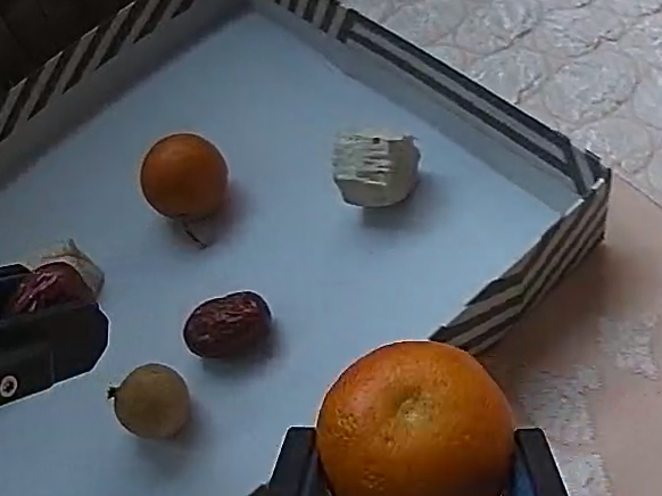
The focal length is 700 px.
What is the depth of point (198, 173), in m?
0.241
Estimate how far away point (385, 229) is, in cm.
24.5
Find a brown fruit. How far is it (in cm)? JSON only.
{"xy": [183, 176], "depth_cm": 24.0}
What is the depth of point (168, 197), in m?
0.242
